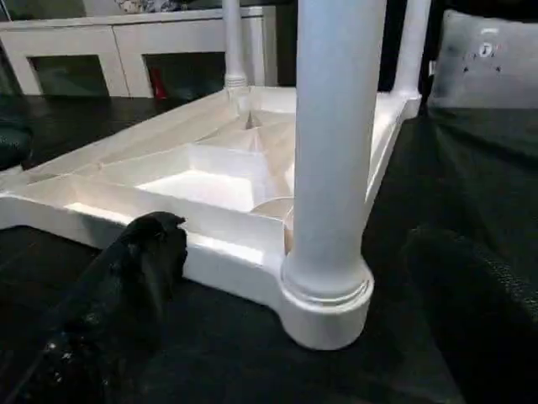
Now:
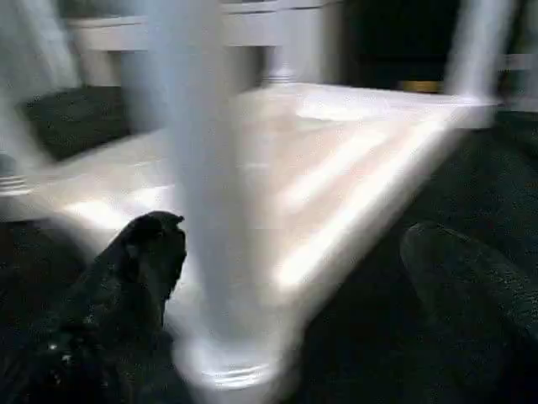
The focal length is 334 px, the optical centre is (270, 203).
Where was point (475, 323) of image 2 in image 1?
on the gripper
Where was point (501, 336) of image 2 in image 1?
on the gripper
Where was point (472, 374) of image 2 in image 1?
on the gripper
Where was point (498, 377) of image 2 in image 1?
on the gripper
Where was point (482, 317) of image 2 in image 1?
on the gripper
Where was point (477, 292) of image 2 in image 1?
on the gripper
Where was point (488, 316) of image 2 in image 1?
on the gripper
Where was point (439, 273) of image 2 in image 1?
on the gripper
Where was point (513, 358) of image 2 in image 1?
on the gripper
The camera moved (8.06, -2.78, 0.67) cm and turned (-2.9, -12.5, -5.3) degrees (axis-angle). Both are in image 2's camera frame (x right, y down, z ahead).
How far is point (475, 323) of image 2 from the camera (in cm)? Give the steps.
Match in image 1: it moves with the camera, so can't triangulate
Depth ≈ 6.9 cm
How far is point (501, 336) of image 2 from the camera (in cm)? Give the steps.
Match in image 1: it moves with the camera, so can't triangulate
Depth ≈ 6.3 cm
